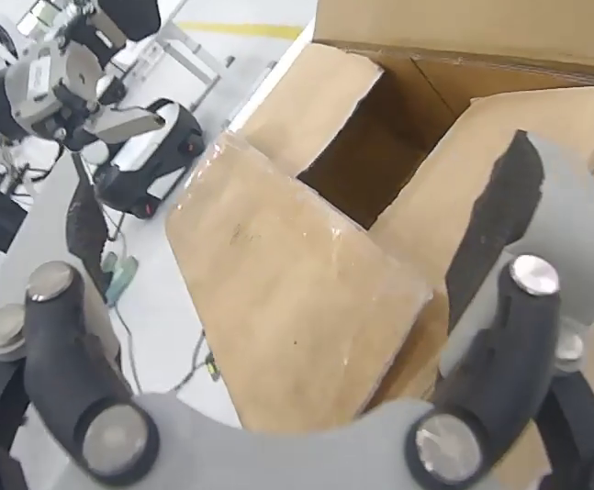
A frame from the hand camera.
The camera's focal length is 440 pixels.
lens-to-point (142, 240) distance	2407 mm.
measured depth of point (116, 293)	2270 mm.
farthest of point (510, 266) and point (133, 367)	Point (133, 367).
proximity winner point (529, 117) vs point (164, 400)	Point (164, 400).
point (338, 418) z-depth	202 mm.
